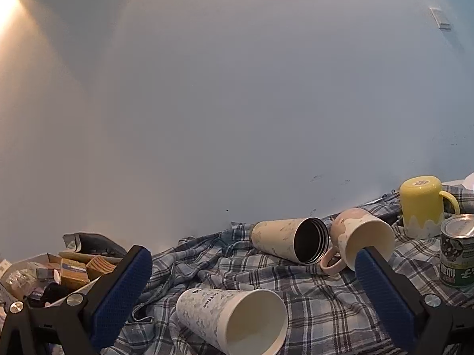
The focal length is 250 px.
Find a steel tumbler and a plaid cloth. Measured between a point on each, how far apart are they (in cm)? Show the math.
Steel tumbler: pixel (288, 239), depth ≈ 39.7 cm
Plaid cloth: pixel (318, 306), depth ≈ 27.6 cm
Difference in the image plane ≈ 6.8 cm
Depth difference = 39.7 - 27.6 = 12.1 cm
Straight-line distance = sqrt(difference in the image plane^2 + depth difference^2) = sqrt(6.8^2 + 12.1^2) = 13.9 cm
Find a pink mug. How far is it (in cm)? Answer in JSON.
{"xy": [360, 239], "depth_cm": 31.1}
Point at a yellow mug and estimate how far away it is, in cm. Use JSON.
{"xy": [425, 206], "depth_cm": 33.1}
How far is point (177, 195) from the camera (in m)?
0.624
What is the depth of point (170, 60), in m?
0.593
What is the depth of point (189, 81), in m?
0.601
